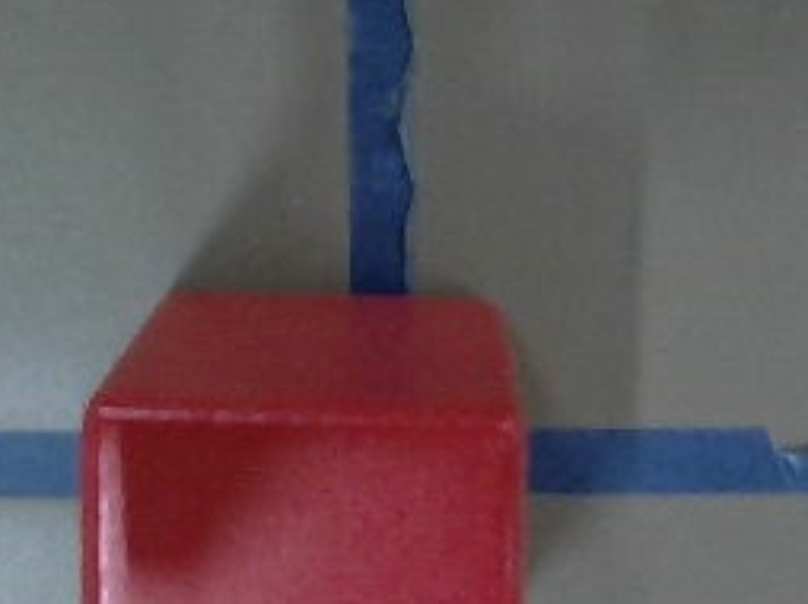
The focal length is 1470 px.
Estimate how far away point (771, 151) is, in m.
0.203
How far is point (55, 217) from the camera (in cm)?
20.7
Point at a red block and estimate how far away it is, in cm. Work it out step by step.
Pixel: (303, 497)
Opposite edges: (84, 551), (520, 562)
Apparent size = sqrt((520 - 84)^2 + (562 - 551)^2) = 436 px
Real size ≈ 4.9 cm
Depth = focal length * real size / apparent size = 1470 * 4.9 / 436 = 16.5 cm
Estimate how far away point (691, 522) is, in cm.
21.1
